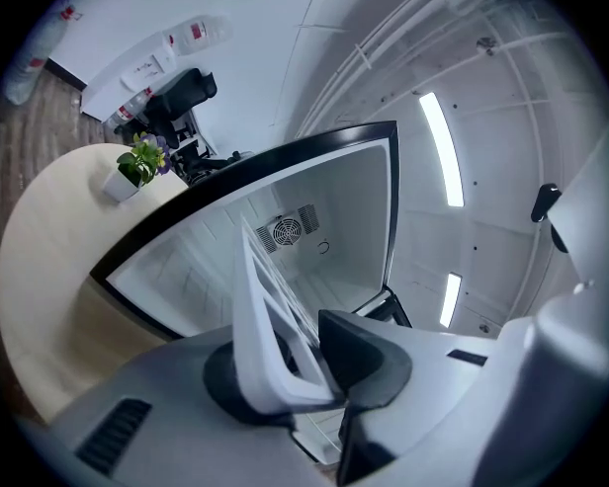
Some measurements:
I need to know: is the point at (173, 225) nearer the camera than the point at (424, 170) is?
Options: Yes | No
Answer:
Yes
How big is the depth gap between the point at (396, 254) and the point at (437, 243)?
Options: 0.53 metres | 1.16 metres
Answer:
1.16 metres
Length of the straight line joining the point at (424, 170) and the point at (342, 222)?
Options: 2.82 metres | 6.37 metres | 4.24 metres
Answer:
2.82 metres
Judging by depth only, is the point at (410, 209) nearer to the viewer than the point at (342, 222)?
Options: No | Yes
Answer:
No
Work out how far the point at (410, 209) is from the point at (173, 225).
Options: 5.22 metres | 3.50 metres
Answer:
3.50 metres
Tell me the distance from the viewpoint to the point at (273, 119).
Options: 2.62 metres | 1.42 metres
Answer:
2.62 metres
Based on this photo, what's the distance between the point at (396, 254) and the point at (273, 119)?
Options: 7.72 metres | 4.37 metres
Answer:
4.37 metres
